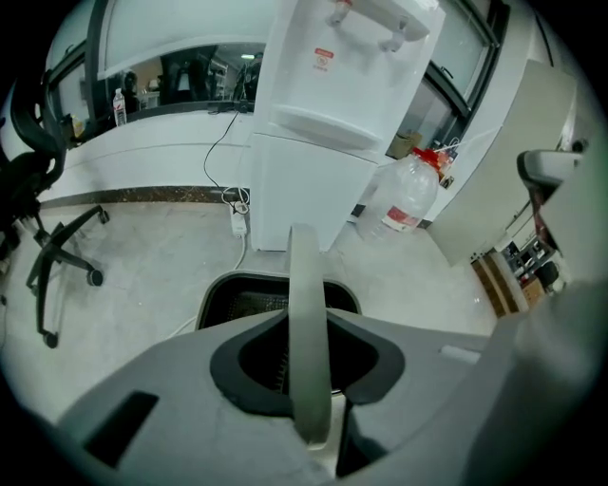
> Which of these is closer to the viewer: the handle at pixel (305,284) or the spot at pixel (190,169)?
the handle at pixel (305,284)
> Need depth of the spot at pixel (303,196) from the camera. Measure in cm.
roughly 35.4 cm
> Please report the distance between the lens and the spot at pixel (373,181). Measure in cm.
roughly 65.2 cm
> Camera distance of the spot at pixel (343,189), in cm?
roughly 35.4 cm
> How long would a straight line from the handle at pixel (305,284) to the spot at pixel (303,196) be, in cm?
roughly 28.5 cm
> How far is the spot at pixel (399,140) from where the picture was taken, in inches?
roughly 23.8 in
